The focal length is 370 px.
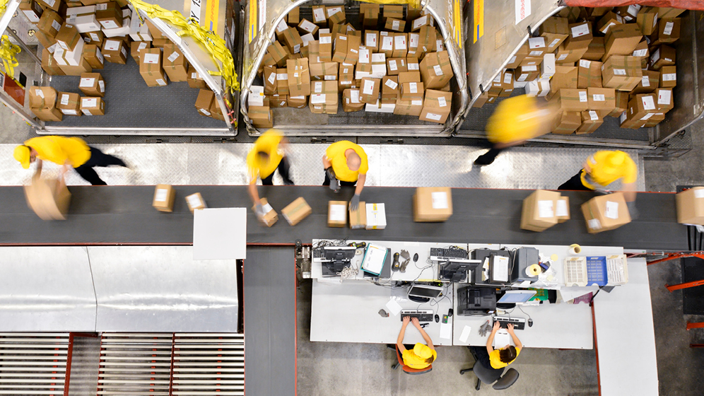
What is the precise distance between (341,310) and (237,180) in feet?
8.68

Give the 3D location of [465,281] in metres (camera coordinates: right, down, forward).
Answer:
(1.31, 0.97, 4.27)

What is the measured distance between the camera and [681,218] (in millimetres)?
4516

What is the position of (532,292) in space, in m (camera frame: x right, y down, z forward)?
(2.14, 1.12, 4.39)

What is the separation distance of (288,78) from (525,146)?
3924 mm

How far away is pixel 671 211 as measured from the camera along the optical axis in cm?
459

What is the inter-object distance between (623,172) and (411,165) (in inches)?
108

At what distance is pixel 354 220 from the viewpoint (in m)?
4.36

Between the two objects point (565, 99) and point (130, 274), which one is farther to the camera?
point (565, 99)

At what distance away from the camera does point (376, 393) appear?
218 inches

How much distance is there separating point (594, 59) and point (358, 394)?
20.3 feet

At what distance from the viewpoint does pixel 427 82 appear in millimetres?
5551

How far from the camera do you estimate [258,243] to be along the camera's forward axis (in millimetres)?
4395

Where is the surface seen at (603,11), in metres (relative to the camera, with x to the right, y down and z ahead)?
(3.79, -2.81, 5.59)

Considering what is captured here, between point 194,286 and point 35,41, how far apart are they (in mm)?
5242

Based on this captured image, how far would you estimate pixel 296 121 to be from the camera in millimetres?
5934

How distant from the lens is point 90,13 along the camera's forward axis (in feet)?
18.4

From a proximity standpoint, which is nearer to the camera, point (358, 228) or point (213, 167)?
point (358, 228)

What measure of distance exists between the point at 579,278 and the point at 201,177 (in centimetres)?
537

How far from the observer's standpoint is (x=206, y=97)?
5582mm
